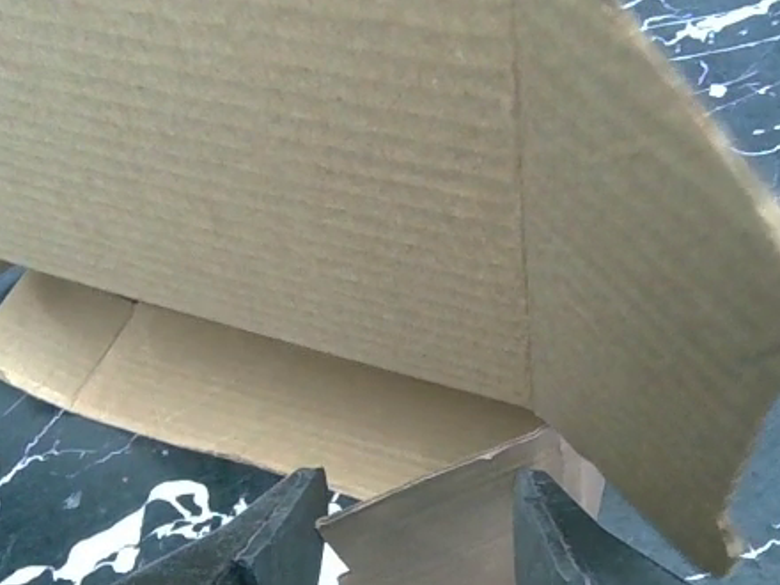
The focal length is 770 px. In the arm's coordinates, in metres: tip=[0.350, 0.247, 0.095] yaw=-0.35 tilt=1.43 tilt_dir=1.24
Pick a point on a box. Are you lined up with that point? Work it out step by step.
Box: at (362, 243)
Spot straight below the gripper: (416, 489)
Offset right in the picture: about -0.001 m
Offset up in the picture: about 0.019 m
Picture right, in the arm's axes = (cos(yaw), sin(yaw)) = (cos(-0.35), sin(-0.35)) = (0.939, -0.343)
Picture up, in the arm's axes = (-sin(yaw), cos(yaw)) = (0.343, 0.939)
Move = offset right * picture right + offset up * picture up = -0.001 * (0.939, -0.343) + 0.019 * (0.343, 0.939) = (0.006, 0.018) m
New position = tip + move = (0.350, 0.247) + (0.006, 0.018) = (0.356, 0.265) m
Length of the move = sqrt(0.006^2 + 0.018^2) = 0.019 m
Lined up (within 0.02 m)? 0.019 < 0.02, so yes
